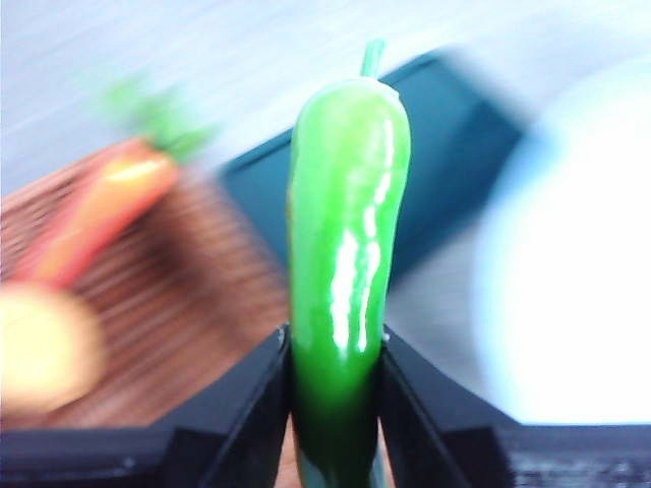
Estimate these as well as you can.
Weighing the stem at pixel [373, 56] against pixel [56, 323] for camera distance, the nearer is the stem at pixel [373, 56].
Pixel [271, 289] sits 28.6 cm from the camera.
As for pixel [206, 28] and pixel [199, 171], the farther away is pixel [206, 28].
